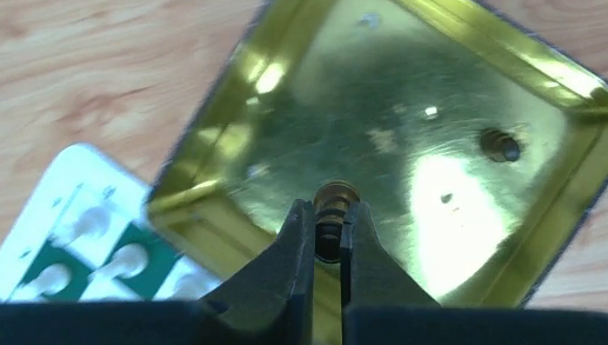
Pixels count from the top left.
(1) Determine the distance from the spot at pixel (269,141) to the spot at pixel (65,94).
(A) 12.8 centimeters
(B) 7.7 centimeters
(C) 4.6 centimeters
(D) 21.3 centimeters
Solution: (A)
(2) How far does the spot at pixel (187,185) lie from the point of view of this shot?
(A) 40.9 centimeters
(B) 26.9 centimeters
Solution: (B)
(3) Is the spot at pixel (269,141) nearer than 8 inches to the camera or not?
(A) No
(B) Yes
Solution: (A)
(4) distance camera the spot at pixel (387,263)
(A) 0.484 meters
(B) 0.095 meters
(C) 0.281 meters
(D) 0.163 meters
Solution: (B)
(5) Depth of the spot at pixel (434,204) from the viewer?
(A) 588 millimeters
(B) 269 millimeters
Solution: (B)
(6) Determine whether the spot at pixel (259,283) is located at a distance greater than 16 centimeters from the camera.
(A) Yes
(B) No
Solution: (B)
